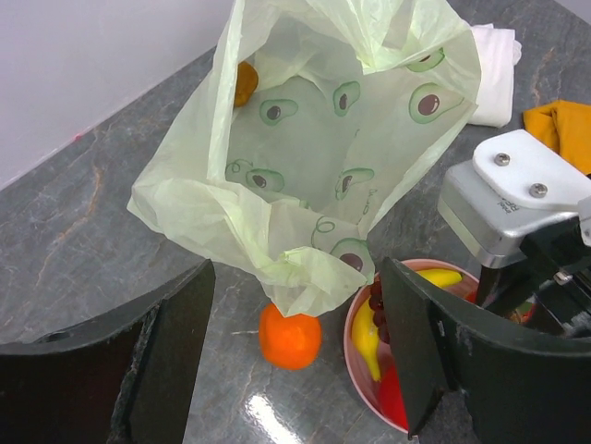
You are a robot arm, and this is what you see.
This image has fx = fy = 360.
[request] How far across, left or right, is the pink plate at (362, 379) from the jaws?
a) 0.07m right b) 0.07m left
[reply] a
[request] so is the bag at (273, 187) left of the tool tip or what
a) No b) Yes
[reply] b
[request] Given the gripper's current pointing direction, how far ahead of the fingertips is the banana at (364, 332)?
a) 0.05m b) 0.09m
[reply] b
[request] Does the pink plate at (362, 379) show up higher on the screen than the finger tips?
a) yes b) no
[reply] b
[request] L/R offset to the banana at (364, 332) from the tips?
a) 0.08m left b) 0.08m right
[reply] b
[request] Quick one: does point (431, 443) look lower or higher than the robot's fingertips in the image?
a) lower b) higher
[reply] a
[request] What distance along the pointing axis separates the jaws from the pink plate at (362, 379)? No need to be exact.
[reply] 0.04m
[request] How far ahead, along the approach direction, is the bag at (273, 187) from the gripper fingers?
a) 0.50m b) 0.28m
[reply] b
